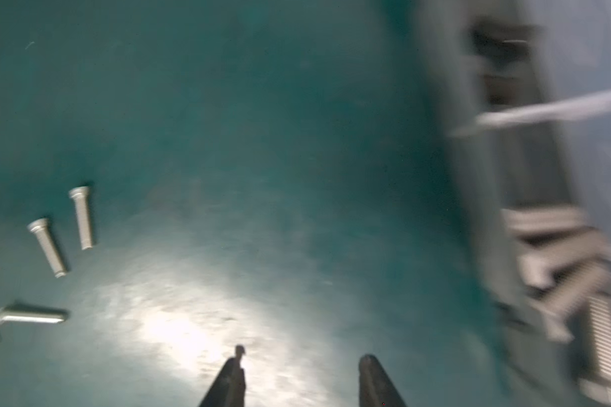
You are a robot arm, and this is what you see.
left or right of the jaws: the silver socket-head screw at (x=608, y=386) right
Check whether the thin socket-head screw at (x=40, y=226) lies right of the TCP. no
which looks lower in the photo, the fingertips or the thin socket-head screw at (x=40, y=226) the fingertips
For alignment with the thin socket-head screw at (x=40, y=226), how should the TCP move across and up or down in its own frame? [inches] left: 6.3 inches and down: 1.2 inches
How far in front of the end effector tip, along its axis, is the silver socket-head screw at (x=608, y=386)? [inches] 1.8 inches
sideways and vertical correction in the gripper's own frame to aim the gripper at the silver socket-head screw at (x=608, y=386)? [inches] right: 6.3 inches and down: 3.0 inches
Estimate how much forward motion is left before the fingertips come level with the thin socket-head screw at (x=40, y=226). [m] 0.118 meters
